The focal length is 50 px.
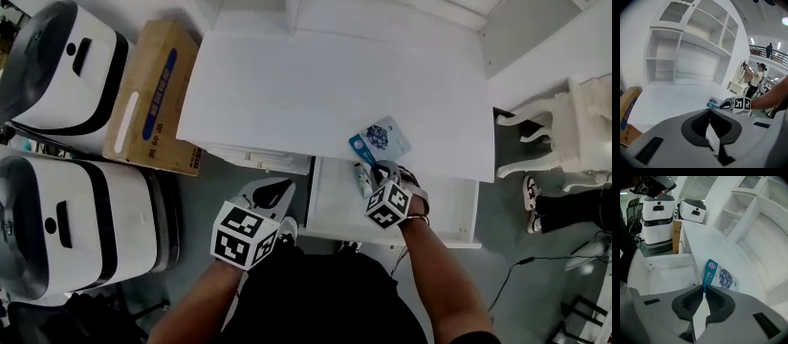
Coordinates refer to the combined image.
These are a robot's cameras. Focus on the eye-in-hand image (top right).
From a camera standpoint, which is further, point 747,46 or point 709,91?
point 747,46

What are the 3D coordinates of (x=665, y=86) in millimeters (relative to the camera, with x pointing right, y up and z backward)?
(-371, -25, -415)

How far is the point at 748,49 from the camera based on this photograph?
118.6cm

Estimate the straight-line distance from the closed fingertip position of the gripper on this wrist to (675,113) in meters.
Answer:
0.237

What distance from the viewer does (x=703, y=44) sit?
531mm

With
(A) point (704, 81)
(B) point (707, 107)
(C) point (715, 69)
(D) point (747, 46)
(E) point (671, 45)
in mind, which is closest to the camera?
(B) point (707, 107)

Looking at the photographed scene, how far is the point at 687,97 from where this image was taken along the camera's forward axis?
0.370 m

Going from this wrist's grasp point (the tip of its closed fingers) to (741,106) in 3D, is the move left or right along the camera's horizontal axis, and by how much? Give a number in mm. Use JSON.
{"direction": "right", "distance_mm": 144}

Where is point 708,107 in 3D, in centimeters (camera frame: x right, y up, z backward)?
(2.9, -16.4, -32.6)

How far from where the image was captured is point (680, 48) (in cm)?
52.3

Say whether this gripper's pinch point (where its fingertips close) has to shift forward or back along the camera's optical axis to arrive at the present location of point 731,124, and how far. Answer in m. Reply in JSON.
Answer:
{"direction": "back", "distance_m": 0.063}

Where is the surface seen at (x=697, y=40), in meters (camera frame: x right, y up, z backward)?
(-0.083, 0.475, -0.444)

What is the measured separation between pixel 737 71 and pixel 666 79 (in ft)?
5.731

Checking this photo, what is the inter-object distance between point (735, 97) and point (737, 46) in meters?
1.368

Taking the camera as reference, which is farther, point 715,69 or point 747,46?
point 747,46

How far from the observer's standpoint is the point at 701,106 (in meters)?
0.326

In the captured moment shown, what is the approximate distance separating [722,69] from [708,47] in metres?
0.414

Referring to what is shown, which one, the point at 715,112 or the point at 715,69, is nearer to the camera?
the point at 715,112

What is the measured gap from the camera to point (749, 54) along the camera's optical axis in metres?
1.383

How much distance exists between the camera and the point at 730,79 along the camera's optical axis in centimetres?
136.3

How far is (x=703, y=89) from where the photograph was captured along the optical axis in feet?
1.797

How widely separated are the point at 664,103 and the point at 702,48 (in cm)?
77.8

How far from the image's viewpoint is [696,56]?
660 millimetres

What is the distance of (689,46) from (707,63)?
1.261 ft

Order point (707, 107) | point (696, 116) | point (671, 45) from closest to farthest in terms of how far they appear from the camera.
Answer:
1. point (696, 116)
2. point (707, 107)
3. point (671, 45)

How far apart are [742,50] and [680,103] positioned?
1.865 metres

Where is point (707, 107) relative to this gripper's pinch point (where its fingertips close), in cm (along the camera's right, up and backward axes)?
(0.1, -10.9, -21.4)
